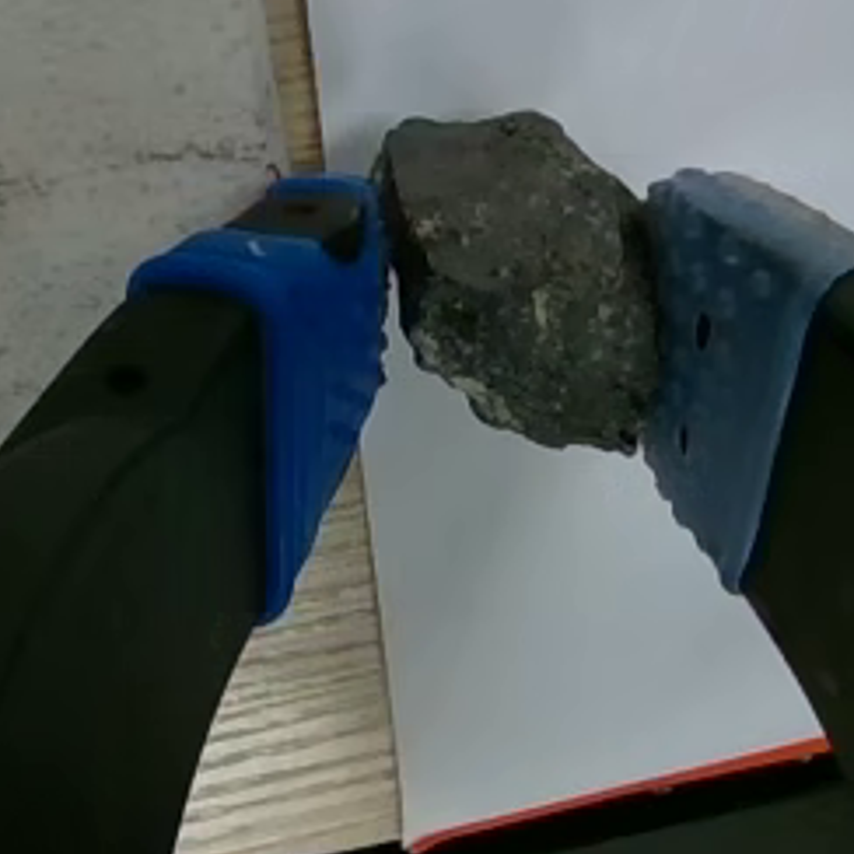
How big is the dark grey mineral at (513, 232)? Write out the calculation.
Physical size ≈ 3.0 cm
Edge pixels: (498, 118), (542, 441)
Apparent size = √((542 - 498)² + (441 - 118)²) = 326 px
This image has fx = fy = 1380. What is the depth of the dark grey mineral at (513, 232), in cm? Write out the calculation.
Depth = focal length × physical size / apparent size = 1380 × 3.0 / 326 = 12.7 cm
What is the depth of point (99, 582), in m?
0.081
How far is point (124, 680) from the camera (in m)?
0.087
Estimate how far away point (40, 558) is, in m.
0.078
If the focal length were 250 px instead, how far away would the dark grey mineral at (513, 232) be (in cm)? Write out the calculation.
Depth = focal length × physical size / apparent size = 250 × 3.0 / 326 = 2.3 cm
